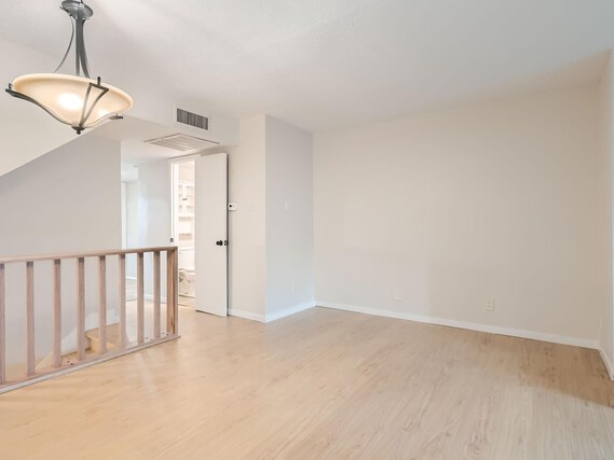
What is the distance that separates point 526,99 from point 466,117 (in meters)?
0.54

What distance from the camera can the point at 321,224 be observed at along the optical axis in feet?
15.9

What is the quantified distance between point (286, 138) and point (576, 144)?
9.78ft

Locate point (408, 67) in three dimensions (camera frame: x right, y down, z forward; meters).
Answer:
(0.83, -1.34, 2.90)

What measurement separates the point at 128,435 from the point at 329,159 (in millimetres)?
3759

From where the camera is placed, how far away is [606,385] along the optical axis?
2.49 meters

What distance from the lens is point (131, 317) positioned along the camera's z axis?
174 inches

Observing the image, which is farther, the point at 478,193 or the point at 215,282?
the point at 215,282

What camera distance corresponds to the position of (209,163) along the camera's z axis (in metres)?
4.46

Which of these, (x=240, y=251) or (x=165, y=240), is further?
(x=165, y=240)

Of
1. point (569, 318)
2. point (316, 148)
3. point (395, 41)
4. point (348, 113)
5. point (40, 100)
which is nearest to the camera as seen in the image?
point (40, 100)

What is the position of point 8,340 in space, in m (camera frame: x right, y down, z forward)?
(-2.84, 1.05, 3.29)

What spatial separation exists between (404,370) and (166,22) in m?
2.98

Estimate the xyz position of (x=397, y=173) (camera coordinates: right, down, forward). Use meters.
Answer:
(1.09, -0.67, 4.23)

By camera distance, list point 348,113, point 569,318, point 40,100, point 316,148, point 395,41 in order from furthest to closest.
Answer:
point 316,148, point 348,113, point 569,318, point 395,41, point 40,100

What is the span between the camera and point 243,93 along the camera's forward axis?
343cm

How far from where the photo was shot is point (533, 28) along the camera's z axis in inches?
92.4

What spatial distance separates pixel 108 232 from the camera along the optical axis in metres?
4.01

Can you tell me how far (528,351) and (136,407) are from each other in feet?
10.4

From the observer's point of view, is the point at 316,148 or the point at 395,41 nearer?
the point at 395,41

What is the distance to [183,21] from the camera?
2.23 m

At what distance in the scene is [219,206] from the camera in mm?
4406

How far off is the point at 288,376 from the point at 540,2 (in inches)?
115
